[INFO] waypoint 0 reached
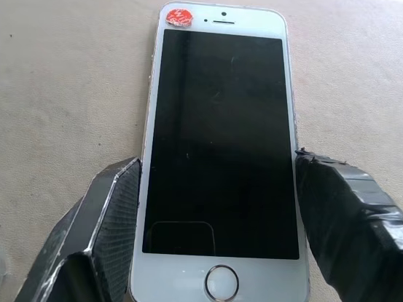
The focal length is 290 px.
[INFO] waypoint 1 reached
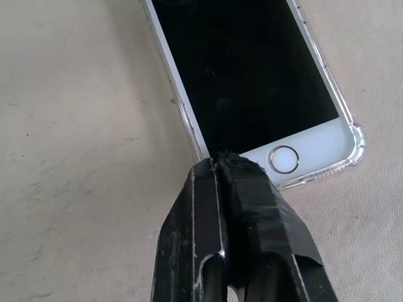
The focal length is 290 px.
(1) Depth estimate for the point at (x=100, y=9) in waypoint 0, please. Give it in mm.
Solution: 135 mm.
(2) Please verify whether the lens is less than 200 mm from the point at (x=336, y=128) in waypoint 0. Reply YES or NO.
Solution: YES.
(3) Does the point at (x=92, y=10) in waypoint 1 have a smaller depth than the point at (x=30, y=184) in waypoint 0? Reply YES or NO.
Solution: NO.
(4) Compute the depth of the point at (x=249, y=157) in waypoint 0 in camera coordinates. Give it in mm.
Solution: 103 mm.
